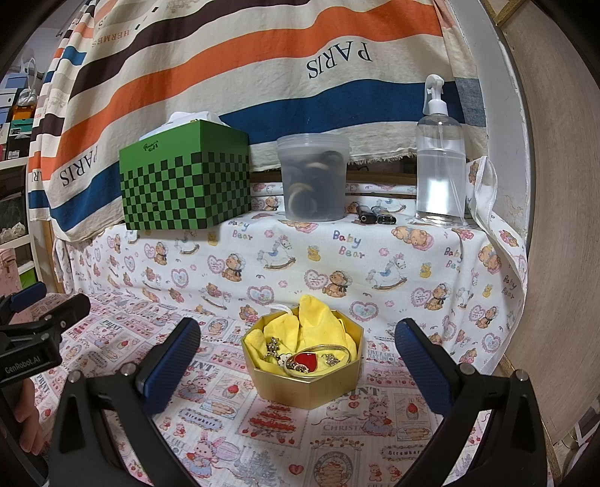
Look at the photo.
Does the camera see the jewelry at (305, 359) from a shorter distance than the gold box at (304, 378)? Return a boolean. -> False
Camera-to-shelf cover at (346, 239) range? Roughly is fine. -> Roughly 244 mm.
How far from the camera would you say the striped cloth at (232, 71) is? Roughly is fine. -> I'd say 276 mm.
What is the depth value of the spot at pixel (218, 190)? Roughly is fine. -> The depth is 271 mm.
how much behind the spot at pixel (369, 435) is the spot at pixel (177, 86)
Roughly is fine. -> The spot at pixel (177, 86) sits 164 mm further back.
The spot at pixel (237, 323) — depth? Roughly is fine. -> The depth is 303 mm.
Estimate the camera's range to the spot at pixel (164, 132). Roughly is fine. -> 225 mm.
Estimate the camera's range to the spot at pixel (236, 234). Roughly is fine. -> It's about 276 mm away.
